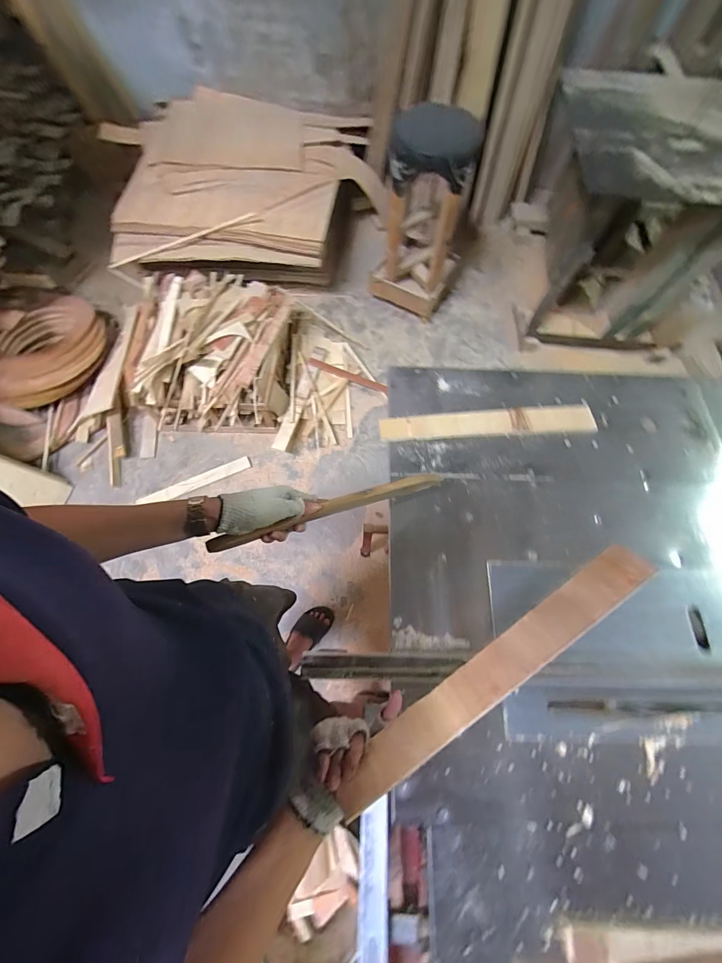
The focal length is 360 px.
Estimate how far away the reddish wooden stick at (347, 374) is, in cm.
168.1
